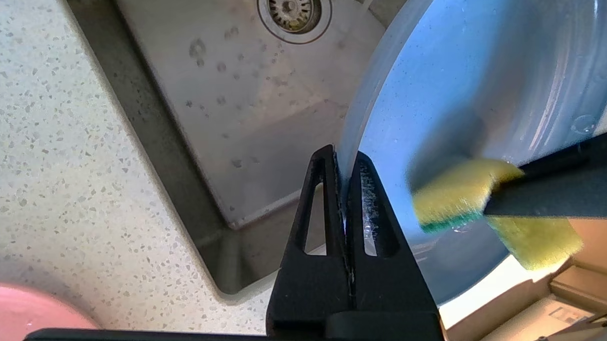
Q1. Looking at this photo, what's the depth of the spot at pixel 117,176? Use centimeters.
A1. Its depth is about 24.8 centimeters.

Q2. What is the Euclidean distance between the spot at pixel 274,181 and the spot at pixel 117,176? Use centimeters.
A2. It's about 26.5 centimeters.

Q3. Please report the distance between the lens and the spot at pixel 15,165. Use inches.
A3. Somewhere near 9.1 inches.

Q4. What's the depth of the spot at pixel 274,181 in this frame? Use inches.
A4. I'd estimate 19.4 inches.

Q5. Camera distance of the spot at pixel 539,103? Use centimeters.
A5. That's 20.2 centimeters.

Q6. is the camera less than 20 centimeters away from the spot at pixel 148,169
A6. nope

